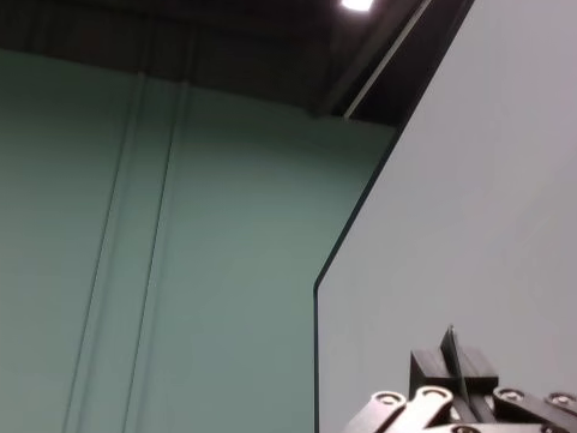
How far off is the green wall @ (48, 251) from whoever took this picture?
181.8 centimetres.
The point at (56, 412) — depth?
158.2 centimetres.
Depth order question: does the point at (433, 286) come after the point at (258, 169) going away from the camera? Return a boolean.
False
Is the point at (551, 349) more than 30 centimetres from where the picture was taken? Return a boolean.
True
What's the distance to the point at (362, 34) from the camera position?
225.6 centimetres.
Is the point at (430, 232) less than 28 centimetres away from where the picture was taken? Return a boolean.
False
